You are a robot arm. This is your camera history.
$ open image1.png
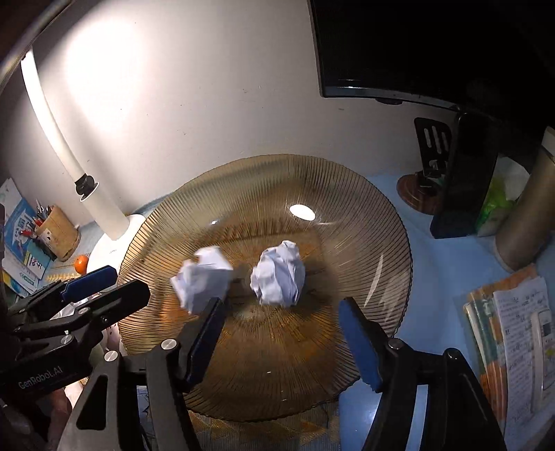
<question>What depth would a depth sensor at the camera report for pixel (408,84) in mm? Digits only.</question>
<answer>116</answer>
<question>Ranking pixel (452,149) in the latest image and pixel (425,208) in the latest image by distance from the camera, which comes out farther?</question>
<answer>pixel (425,208) in the latest image</answer>
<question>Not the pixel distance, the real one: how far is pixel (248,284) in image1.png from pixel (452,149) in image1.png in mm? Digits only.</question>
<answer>266</answer>
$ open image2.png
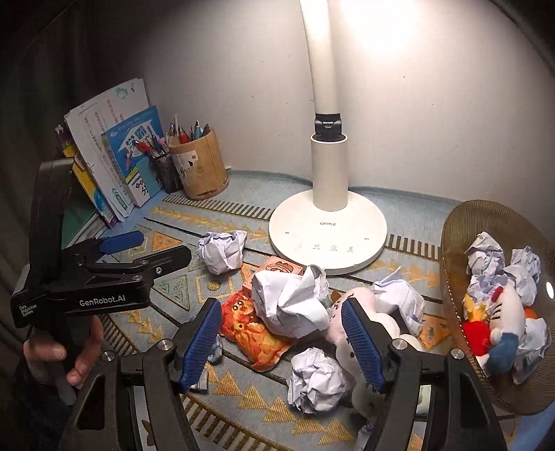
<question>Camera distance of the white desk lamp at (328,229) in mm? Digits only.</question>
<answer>268</answer>
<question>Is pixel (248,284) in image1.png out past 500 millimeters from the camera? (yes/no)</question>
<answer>no</answer>
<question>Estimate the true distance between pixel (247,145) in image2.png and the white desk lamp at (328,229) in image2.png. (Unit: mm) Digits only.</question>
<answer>235</answer>
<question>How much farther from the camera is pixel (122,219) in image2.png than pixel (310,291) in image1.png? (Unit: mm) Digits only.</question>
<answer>199</answer>
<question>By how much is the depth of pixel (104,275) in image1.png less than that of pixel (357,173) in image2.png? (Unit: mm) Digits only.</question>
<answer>172</answer>
